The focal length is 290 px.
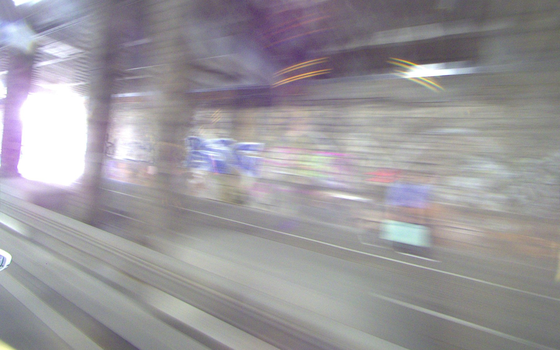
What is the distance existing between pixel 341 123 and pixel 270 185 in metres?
3.05

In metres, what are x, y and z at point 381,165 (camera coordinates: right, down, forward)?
(2.81, -0.46, 8.08)

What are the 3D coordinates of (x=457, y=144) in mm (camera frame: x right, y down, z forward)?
(4386, -915, 7168)

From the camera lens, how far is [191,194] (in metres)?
11.8

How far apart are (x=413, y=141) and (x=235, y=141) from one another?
6166 millimetres

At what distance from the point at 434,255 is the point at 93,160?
6655 millimetres

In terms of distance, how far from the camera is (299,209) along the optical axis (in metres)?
9.21

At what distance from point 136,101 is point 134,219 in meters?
9.87

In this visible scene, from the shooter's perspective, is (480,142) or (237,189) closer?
(480,142)

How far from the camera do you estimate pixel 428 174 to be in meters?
7.48

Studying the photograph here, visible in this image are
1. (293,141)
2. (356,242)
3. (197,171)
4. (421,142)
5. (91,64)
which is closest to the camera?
(91,64)

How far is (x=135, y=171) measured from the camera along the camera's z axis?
45.8ft

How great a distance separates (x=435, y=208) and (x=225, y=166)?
7.29m

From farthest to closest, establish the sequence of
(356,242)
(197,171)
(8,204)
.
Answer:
(197,171), (356,242), (8,204)

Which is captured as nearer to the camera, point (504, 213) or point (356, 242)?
point (504, 213)

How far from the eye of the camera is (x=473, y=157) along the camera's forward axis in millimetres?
6967

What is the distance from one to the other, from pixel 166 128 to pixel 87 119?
1746mm

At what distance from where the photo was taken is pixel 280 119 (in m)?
9.91

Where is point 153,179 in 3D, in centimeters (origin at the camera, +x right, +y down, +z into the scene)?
(-145, -4, 327)

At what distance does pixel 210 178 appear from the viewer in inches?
445

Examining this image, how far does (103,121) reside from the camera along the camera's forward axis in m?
4.27

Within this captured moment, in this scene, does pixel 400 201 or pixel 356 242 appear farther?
pixel 356 242

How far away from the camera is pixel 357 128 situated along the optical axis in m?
8.50
